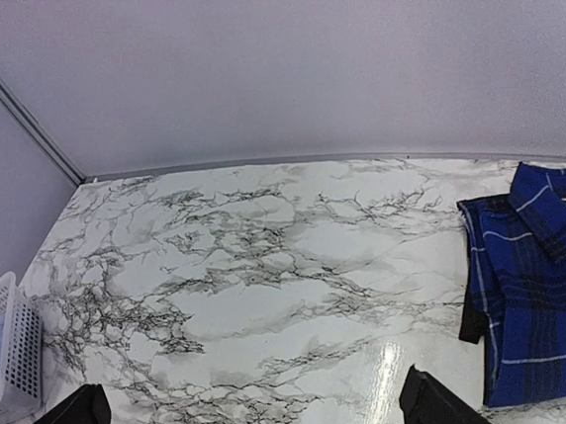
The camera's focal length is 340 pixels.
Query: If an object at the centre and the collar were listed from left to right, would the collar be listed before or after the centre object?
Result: after
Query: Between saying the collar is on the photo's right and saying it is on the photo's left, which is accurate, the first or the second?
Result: the first
